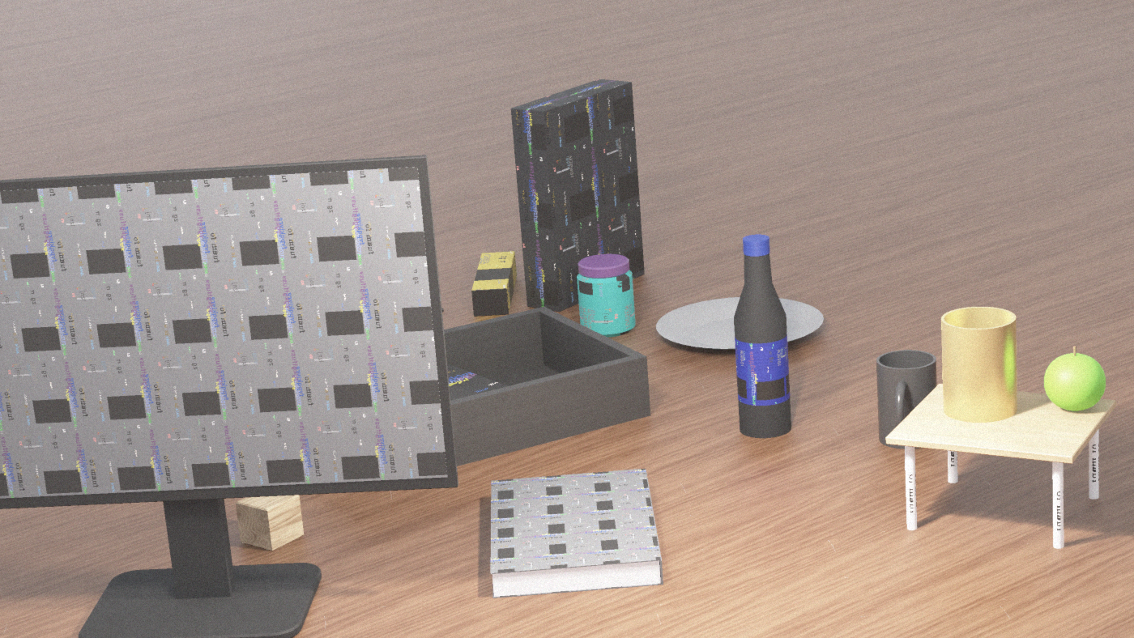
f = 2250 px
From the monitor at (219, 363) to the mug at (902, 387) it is 2.5 ft.
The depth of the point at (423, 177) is 6.9 ft.
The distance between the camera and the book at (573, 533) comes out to 7.5 ft.
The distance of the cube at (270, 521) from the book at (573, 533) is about 1.1 ft.
